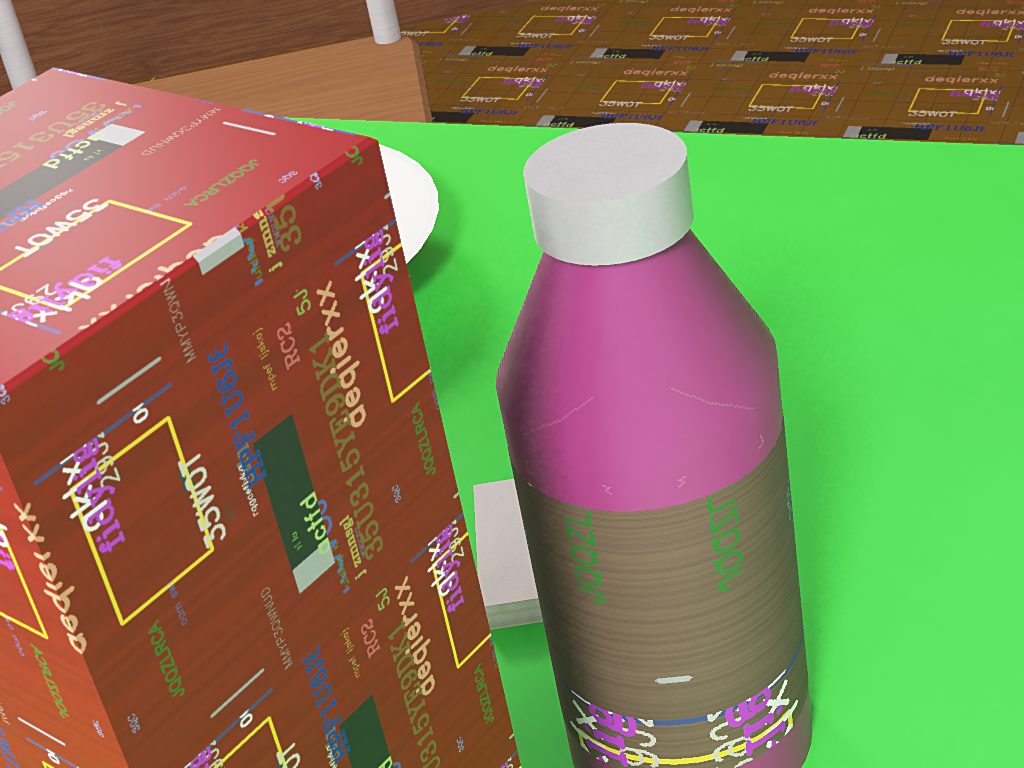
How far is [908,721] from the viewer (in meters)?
0.40

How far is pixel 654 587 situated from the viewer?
342 millimetres

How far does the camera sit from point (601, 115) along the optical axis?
266.8 centimetres

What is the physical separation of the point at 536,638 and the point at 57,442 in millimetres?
243

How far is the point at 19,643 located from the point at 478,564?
0.746ft

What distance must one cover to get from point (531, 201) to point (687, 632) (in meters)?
0.09

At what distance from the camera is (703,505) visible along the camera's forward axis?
33.3 cm

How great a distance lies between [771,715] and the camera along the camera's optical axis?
14.58 inches

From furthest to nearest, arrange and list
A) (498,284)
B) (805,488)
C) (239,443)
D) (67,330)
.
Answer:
(498,284) → (805,488) → (239,443) → (67,330)

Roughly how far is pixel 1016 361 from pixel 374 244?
30.2 centimetres

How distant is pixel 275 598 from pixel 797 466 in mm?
255

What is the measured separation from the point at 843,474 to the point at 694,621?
0.14 meters

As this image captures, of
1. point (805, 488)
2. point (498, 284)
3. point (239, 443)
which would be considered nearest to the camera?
point (239, 443)

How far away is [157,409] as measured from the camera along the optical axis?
8.66 inches

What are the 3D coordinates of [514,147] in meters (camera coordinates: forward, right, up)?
(0.661, 0.001, 0.089)

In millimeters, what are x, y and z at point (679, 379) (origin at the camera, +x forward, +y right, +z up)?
(322, 31, 1)

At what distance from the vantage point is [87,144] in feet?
0.83

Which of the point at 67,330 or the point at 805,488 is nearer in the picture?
the point at 67,330

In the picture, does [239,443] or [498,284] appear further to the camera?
[498,284]

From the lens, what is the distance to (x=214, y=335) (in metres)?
0.23

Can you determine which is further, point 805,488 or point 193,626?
point 805,488

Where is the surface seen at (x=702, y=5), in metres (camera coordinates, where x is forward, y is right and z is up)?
(2.947, 0.319, 0.633)

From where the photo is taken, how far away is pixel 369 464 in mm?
255
